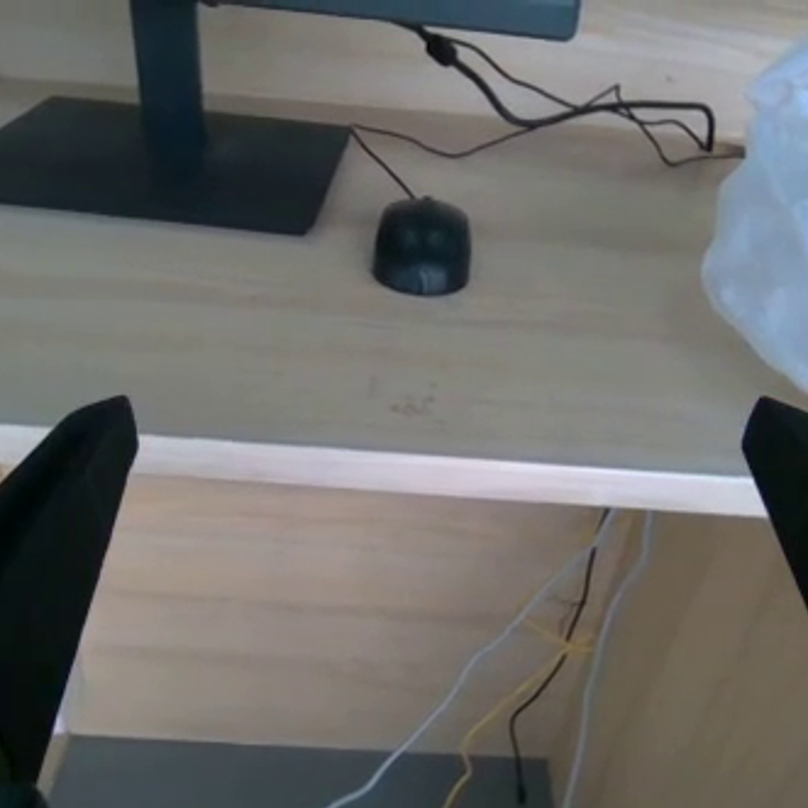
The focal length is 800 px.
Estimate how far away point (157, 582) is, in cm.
103.6
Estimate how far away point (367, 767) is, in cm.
119.4
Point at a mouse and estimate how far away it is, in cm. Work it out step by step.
Pixel: (423, 228)
Endpoints: (374, 247), (469, 247)
Size in the image = 469 − 374 = 95 px
True size ≈ 5.1 cm
Distance = focal length × true size ÷ size in the image = 800 × 5.1 ÷ 95 = 42.9 cm
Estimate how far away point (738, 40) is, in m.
0.682
